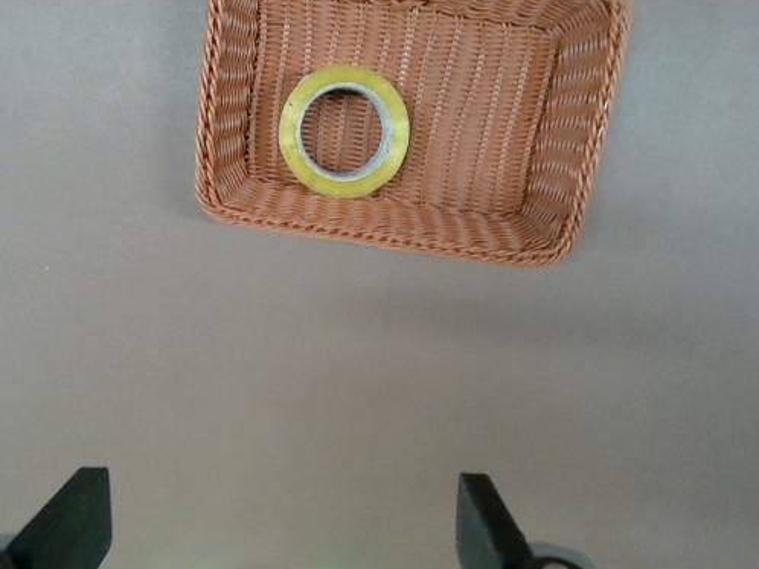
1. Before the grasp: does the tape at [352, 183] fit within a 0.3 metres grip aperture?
yes
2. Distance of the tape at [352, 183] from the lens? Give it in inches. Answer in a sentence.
Seen from the camera, the tape at [352, 183] lies at a depth of 21.8 inches.
